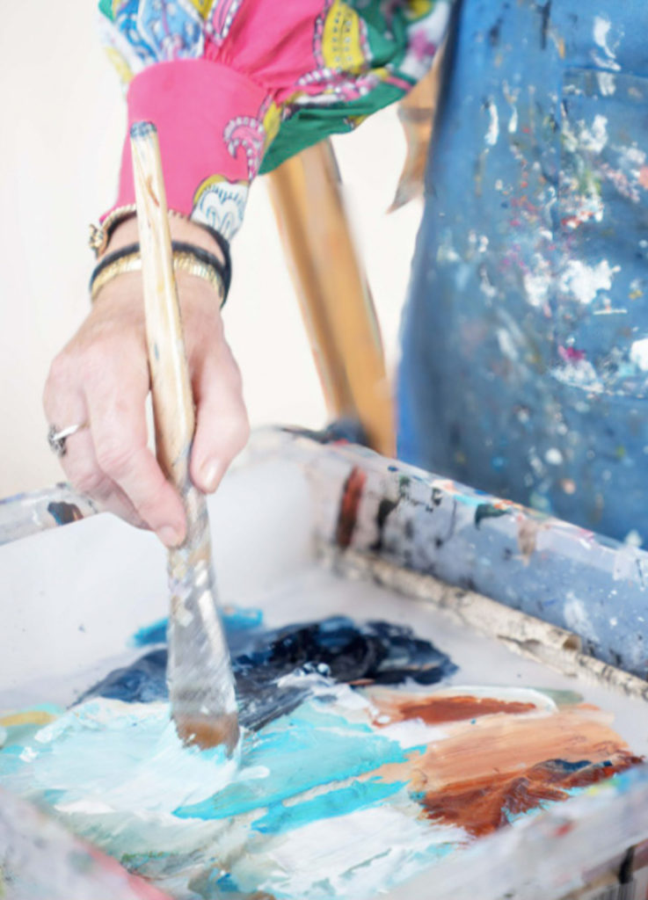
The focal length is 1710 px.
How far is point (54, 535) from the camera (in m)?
0.883
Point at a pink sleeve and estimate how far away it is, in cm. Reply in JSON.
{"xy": [200, 137], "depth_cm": 87.6}
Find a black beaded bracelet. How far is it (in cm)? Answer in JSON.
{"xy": [178, 248], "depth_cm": 83.7}
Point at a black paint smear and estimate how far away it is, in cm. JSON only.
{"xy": [296, 659], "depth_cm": 86.6}
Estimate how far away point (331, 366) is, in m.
1.062
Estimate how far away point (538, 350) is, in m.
0.934
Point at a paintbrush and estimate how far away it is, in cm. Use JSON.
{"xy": [176, 438], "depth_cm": 74.9}
